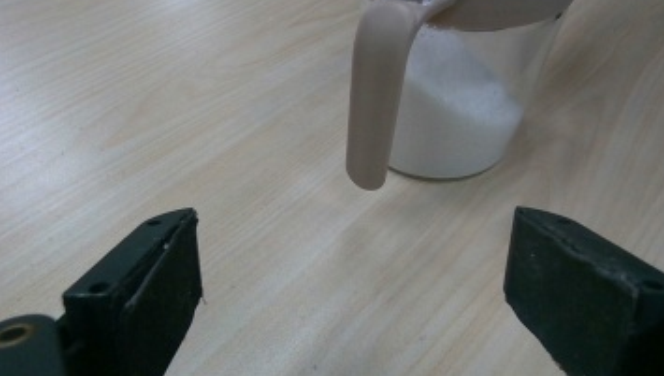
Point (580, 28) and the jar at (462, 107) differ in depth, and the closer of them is the jar at (462, 107).
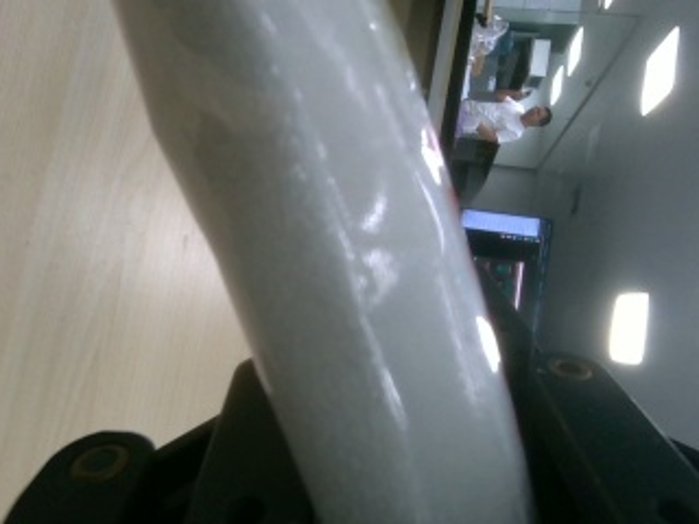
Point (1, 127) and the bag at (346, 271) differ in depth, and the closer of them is the bag at (346, 271).
